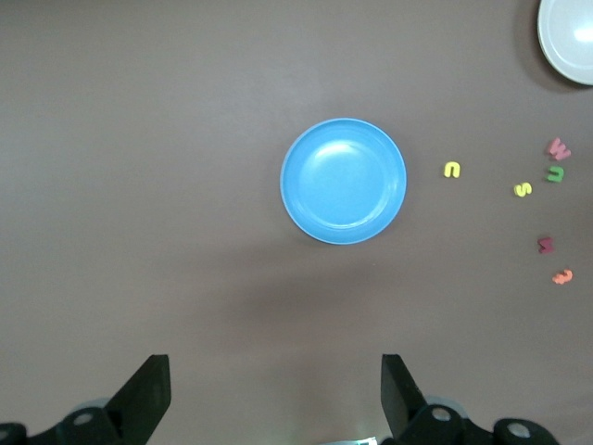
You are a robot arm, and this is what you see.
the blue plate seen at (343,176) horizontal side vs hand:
right
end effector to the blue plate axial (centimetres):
42.7
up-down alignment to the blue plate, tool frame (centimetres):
up 10.6
